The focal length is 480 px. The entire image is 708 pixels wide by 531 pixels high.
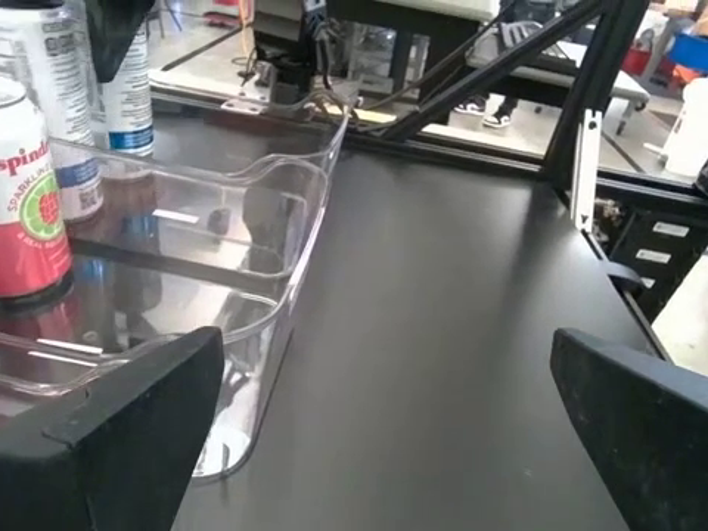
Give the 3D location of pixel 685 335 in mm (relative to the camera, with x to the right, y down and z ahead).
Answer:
(1293, 274, 1858)

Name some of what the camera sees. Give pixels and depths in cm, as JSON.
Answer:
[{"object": "pink cans", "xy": [0, 192], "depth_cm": 26.4}]

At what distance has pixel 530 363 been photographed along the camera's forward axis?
1.136ft

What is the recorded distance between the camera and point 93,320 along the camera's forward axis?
0.31m

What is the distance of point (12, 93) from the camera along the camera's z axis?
0.874 feet

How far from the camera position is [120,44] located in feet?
1.11

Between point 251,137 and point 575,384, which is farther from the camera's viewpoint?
point 251,137

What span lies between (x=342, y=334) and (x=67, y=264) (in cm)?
19.9

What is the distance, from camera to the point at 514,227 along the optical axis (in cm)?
52.1

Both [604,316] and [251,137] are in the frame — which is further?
[251,137]

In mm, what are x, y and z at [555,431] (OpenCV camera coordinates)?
(126, 104, 298)

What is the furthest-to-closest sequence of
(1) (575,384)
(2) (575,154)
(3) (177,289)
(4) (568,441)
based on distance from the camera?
1. (2) (575,154)
2. (3) (177,289)
3. (4) (568,441)
4. (1) (575,384)

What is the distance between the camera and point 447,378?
12.62 inches

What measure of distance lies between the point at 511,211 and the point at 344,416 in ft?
1.20

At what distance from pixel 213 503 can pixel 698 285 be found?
2582 millimetres

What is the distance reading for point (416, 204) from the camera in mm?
532

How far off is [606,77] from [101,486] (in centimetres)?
65.4

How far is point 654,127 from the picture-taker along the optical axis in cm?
349.0
